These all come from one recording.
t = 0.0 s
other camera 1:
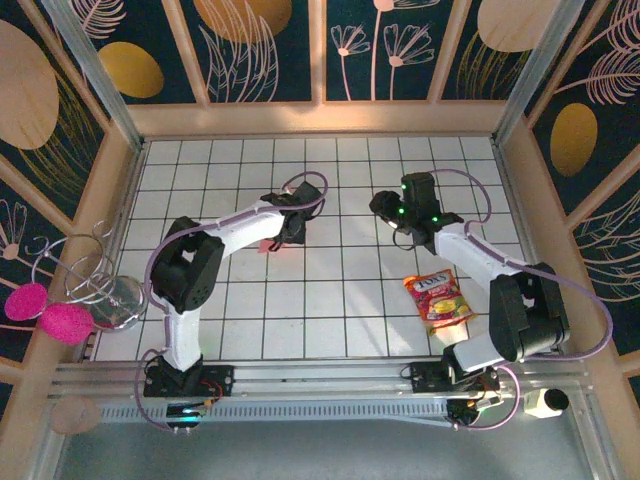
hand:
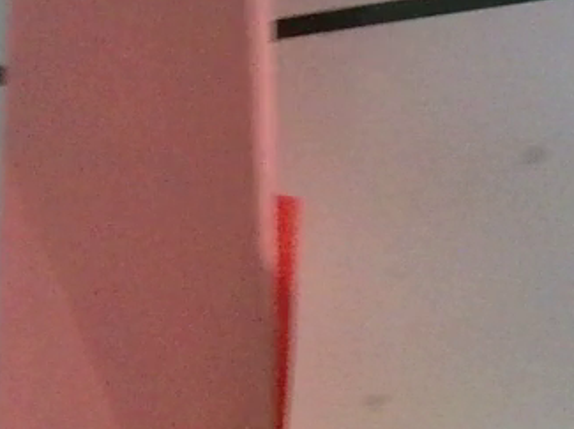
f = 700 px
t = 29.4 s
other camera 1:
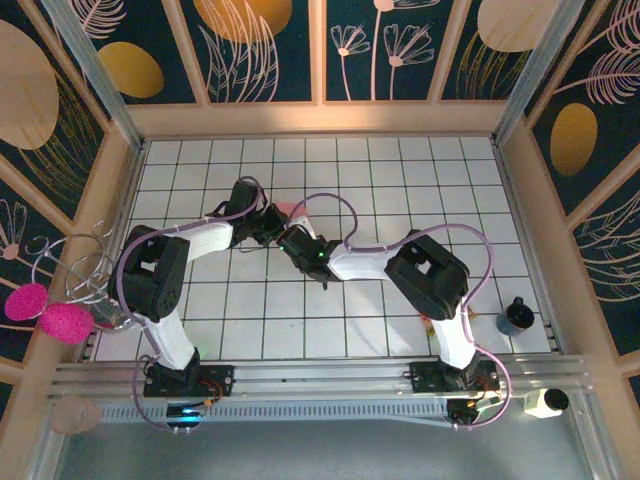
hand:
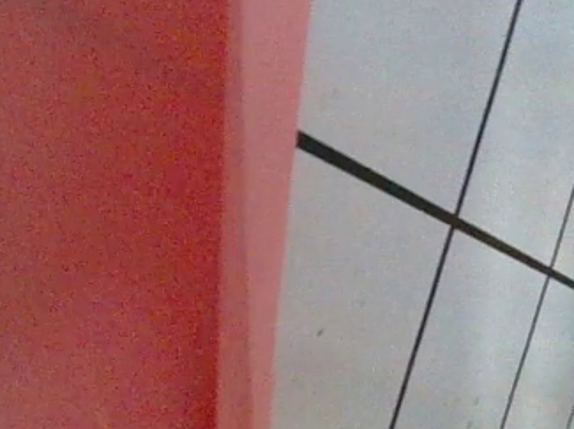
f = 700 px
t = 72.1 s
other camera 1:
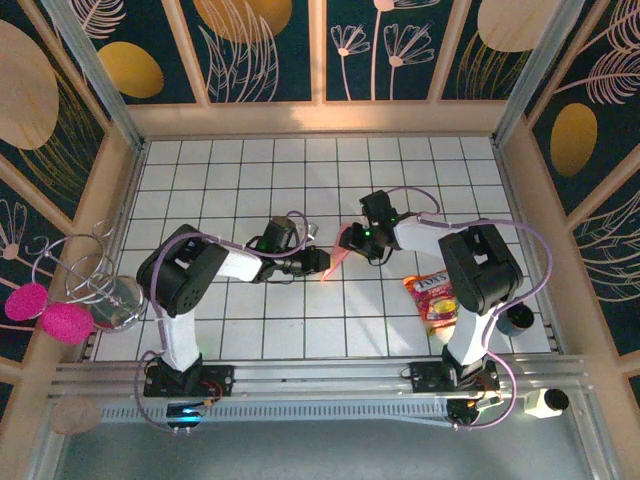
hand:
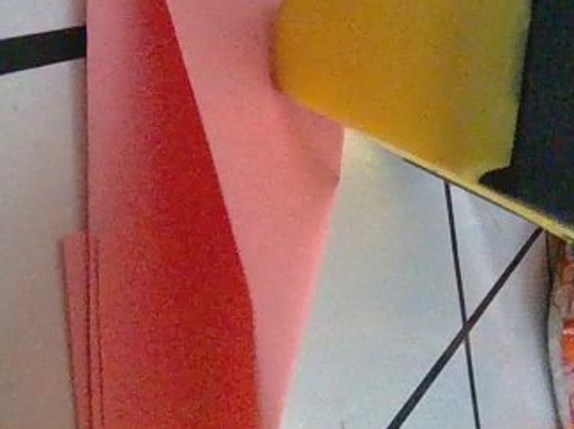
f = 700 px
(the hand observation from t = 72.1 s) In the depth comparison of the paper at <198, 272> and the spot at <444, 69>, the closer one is the spot at <444, 69>.
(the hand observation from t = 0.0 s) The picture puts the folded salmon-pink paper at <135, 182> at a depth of 13 centimetres.
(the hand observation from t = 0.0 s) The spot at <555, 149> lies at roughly 12 centimetres from the camera.
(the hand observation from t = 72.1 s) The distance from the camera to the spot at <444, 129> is 8 centimetres.
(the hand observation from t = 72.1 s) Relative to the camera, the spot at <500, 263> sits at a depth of 24 centimetres.
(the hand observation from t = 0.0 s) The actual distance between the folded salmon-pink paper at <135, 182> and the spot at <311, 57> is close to 4 centimetres.
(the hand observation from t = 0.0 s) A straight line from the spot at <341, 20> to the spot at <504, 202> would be 4 centimetres long.
